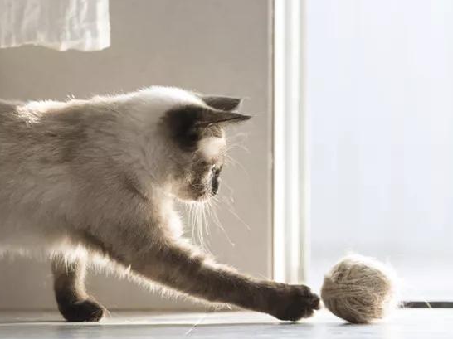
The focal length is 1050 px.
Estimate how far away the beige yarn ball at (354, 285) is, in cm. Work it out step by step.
Edge pixels: (320, 291), (397, 291)
Actual size ≈ 16.7 cm
Apparent size = 397 − 320 = 77 px
Distance from the camera = focal length × actual size / apparent size = 1050 × 16.7 / 77 = 227.7 cm
